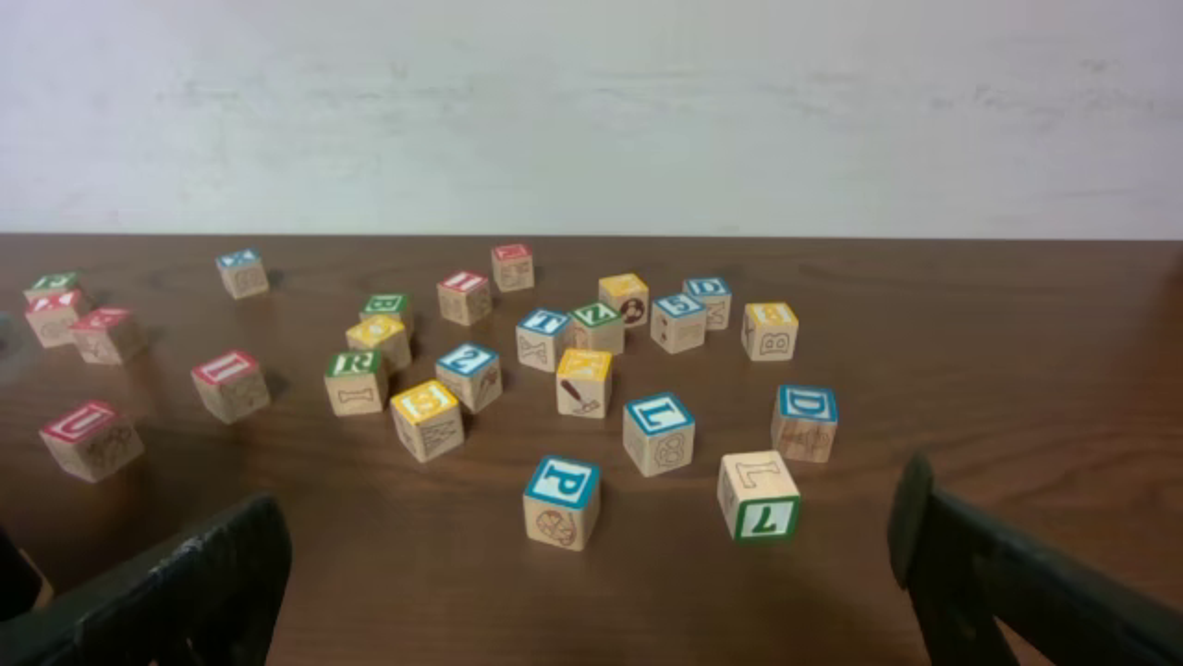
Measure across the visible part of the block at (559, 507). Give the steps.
Actual span ≈ 4.2 cm
Edges: (550, 545), (572, 460)
Span in pixels = √((572 − 550)² + (545 − 460)²) = 88 px
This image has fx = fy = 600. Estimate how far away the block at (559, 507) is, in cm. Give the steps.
Distance = focal length × actual span ÷ span in pixels = 600 × 4.2 ÷ 88 = 28.6 cm
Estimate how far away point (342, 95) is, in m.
0.565
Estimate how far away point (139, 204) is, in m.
0.631
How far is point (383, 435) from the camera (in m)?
0.367
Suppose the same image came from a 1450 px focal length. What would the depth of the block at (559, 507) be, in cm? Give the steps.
Distance = focal length × actual span ÷ span in pixels = 1450 × 4.2 ÷ 88 = 69.2 cm
